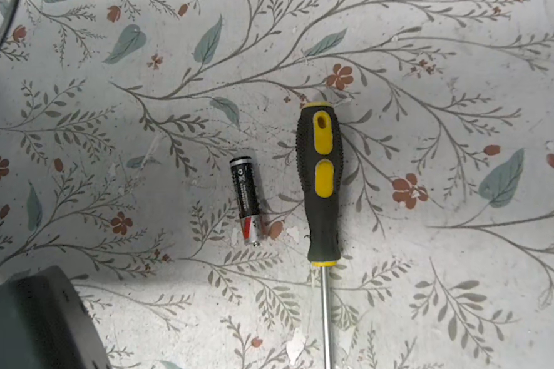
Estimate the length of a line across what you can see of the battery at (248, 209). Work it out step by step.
Physical span: about 4.8 cm
Edges: (240, 157), (255, 245)
Span in pixels = sqrt((255 - 240)^2 + (245 - 157)^2) = 89 px
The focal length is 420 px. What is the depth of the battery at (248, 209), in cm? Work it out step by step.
Distance = focal length * physical span / span in pixels = 420 * 4.8 / 89 = 22.7 cm
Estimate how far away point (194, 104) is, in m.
0.27
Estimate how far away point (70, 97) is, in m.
0.29
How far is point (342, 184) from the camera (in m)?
0.25
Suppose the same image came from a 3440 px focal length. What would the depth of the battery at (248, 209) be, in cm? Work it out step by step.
Distance = focal length * physical span / span in pixels = 3440 * 4.8 / 89 = 185.5 cm
